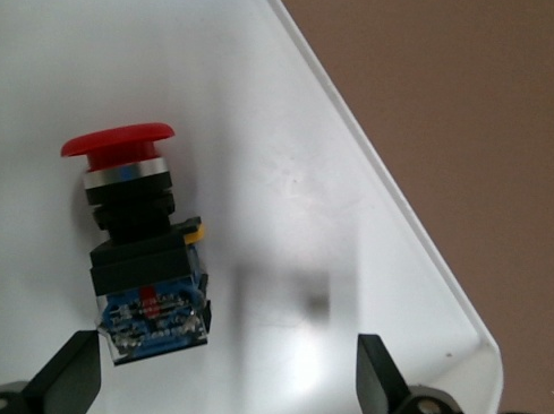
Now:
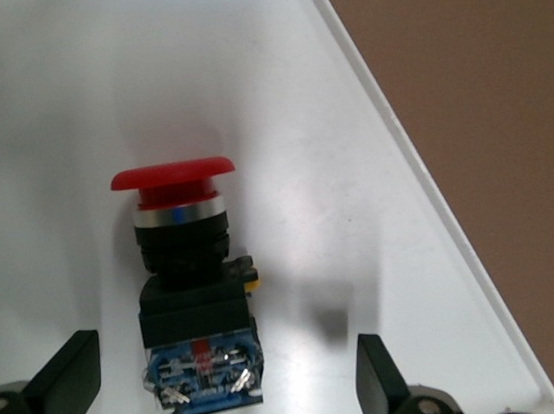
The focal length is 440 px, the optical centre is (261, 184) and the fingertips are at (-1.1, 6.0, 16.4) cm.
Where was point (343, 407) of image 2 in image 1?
[294, 354]
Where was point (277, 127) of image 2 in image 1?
[225, 99]
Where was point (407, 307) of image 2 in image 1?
[351, 260]
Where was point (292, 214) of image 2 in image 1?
[241, 177]
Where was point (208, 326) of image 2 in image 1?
[152, 274]
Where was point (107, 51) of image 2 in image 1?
[63, 31]
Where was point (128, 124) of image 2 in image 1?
[83, 98]
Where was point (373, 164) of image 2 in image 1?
[315, 130]
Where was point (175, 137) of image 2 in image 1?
[125, 110]
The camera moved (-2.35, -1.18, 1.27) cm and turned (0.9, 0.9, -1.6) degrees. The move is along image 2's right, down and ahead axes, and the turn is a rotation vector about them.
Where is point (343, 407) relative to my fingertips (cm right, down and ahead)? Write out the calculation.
Same point in image 1: (294, 354)
Lens distortion: small
Without the rotation = (294, 354) rotated by (-0.9, -0.9, 1.6) degrees = (282, 363)
Disparity in x = 282 − 343 = -61 px
Pixels from centre = 282 − 261 = 21 px
Depth = (focal length × move right − pixels from centre × move ahead) ÷ disparity = (440 × (-2.35) − 21 × 1.27) ÷ (-61) = (-1034 − 26.67) ÷ (-61) = -1060.67 ÷ (-61) = 17.4 cm
Right of the camera = (x − centre x) × depth ÷ focal length = (343 − 261) × 17.4 ÷ 440 = 3.2 cm
Down from the camera = (y − centre y) × depth ÷ focal length = (407 − 184) × 17.4 ÷ 440 = 8.8 cm
From the fingertips = (right, down, depth) − fingertips = (3.2, 8.8, 17.4) − (-1.1, 6.0, 16.4) = (4.3, 2.8, 1.0) cm
If I closed now, would that point be between the fingertips? no
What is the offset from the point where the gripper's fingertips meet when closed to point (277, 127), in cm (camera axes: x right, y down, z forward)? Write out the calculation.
Same point in image 1: (225, 99)
Lens distortion: small
Without the rotation = (225, 99) rotated by (-0.9, -0.9, 1.6) degrees = (220, 105)
Disparity in x = 220 − 277 = -57 px
Pixels from centre = 220 − 261 = -41 px
Depth = (focal length × move right − pixels from centre × move ahead) ÷ disparity = (440 × (-2.35) − (-41) × 1.27) ÷ (-57) = (-1034 − (-52.07)) ÷ (-57) = -981.93 ÷ (-57) = 17.2 cm
Right of the camera = (x − centre x) × depth ÷ focal length = (277 − 261) × 17.2 ÷ 440 = 0.6 cm
Down from the camera = (y − centre y) × depth ÷ focal length = (127 − 184) × 17.2 ÷ 440 = -2.2 cm
From the fingertips = (right, down, depth) − fingertips = (0.6, -2.2, 17.2) − (-1.1, 6.0, 16.4) = (1.7, -8.2, 0.8) cm
If I closed now, would that point be between the fingertips? no
